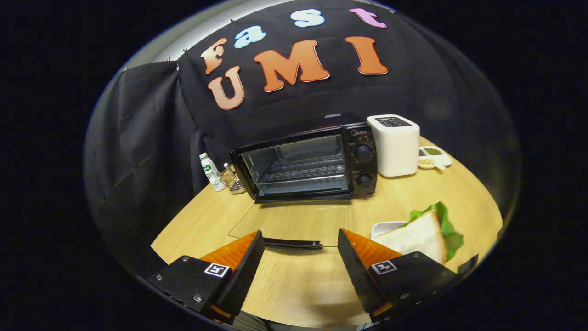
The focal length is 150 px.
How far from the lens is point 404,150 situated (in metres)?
0.302

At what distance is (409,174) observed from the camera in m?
0.334

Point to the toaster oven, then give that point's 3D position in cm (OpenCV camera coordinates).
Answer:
[312,161], at (4.5, -3.9, 49.1)

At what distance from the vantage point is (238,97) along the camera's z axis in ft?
2.259

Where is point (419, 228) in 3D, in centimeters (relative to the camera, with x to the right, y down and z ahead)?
(15.2, 8.2, 12.9)

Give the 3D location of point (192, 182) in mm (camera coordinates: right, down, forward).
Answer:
(-713, 86, 828)

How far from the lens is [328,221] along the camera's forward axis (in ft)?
0.981

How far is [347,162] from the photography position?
0.934 feet

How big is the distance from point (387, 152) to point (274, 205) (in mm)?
330

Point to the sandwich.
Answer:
(425, 234)

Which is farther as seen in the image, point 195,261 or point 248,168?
point 248,168

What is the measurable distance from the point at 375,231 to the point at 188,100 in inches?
49.32

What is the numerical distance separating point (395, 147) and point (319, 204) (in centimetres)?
24.5

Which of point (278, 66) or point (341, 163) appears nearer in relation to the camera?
point (341, 163)

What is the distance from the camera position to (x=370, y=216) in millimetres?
278

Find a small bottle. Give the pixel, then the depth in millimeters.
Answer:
[212, 172], 503 millimeters

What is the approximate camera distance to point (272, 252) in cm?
25.8

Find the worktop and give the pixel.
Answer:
(294, 285)

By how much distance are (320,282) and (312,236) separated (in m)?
0.112

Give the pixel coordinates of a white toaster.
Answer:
(395, 145)

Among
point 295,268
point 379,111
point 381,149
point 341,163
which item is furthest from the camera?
point 379,111

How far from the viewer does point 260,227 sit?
328 mm
